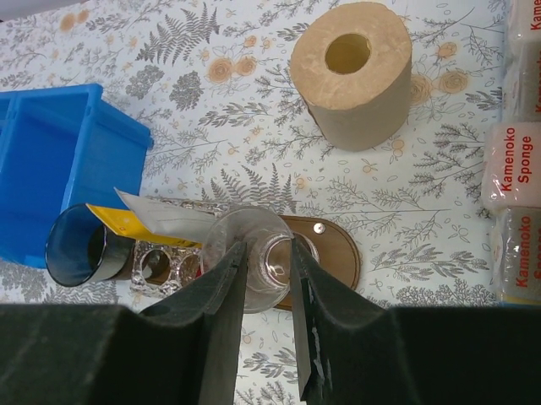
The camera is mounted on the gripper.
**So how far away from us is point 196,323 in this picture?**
59 mm.

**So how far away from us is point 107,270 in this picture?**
327 mm.

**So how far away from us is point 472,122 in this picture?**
342 mm.

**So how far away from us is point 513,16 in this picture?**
290 mm.

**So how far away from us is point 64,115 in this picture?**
485 mm.

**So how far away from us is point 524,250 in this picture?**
250 mm.

